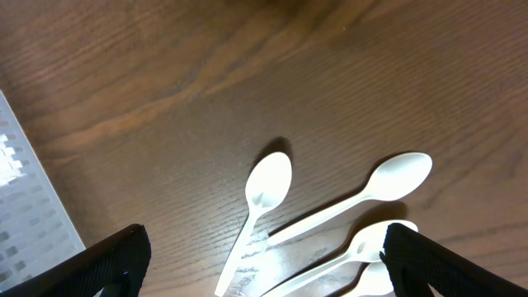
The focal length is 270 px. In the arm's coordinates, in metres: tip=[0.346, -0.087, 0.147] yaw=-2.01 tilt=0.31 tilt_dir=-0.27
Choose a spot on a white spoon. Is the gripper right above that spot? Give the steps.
White spoon: pixel (270, 176)
Going straight down, the gripper lands at: (271, 166)
Offset right in the picture ≈ -0.001 m
Offset up in the picture ≈ -0.010 m
Picture right, in the arm's axes = (cos(yaw), sin(yaw)) = (cos(-2.01), sin(-2.01)) = (-0.425, -0.905)
Picture up, in the arm's axes = (-sin(yaw), cos(yaw)) = (0.905, -0.425)
Move = offset right · picture right + offset up · picture up = -0.001 · (-0.425, -0.905) + (-0.010) · (0.905, -0.425) = (-0.009, 0.005) m
Goal = tip + move = (0.346, -0.087) + (-0.009, 0.005) = (0.337, -0.082) m
Distance to move = √((-0.009)² + 0.005²) = 0.010 m
Lined up (within 0.02 m)? 0.010 < 0.02, so yes
